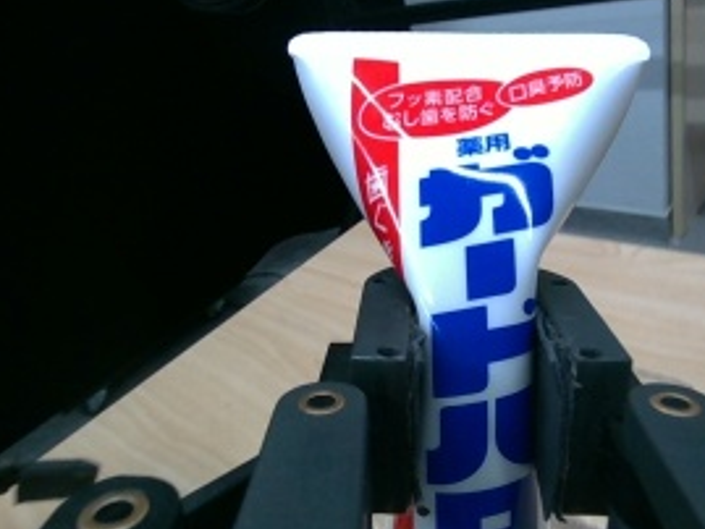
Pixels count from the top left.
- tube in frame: Yes
